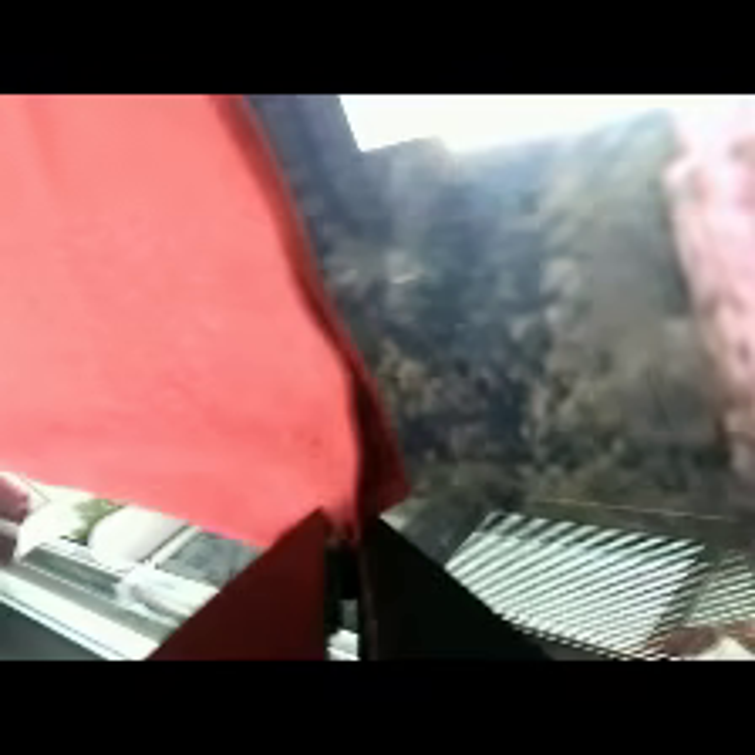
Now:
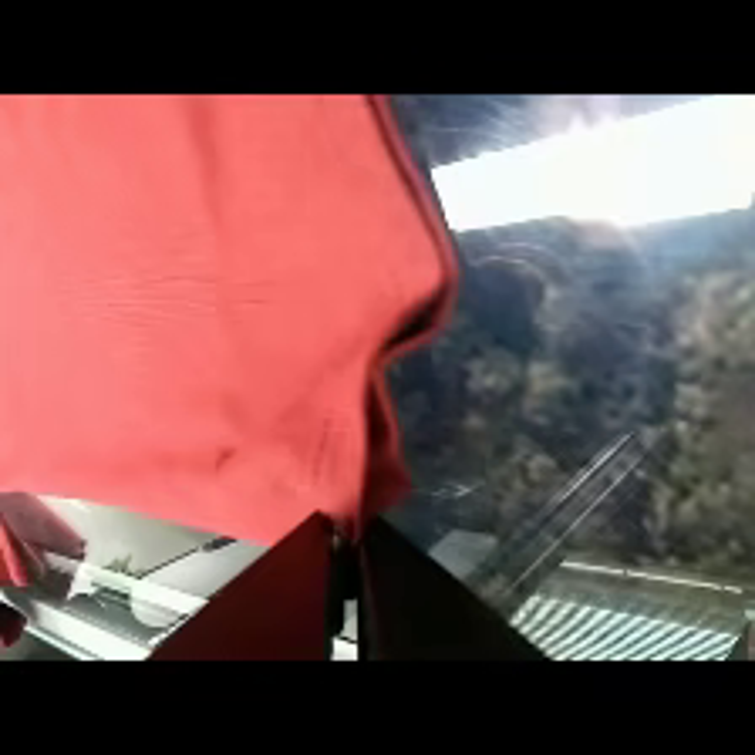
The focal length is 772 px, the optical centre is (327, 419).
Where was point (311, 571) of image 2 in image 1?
on the gripper
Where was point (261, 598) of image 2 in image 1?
on the gripper
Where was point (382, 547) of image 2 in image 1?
on the gripper
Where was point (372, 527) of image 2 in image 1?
on the gripper
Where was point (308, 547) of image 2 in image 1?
on the gripper
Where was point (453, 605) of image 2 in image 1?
on the gripper
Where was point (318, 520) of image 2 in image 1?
on the gripper
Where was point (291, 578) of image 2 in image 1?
on the gripper
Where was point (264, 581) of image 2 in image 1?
on the gripper
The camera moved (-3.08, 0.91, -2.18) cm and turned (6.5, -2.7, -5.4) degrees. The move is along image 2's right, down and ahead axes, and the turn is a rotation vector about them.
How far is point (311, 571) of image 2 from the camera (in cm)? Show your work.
Same point in image 1: it moves with the camera, so can't triangulate
Depth ≈ 12.7 cm
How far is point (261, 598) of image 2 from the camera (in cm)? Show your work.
Same point in image 1: it moves with the camera, so can't triangulate
Depth ≈ 11.6 cm
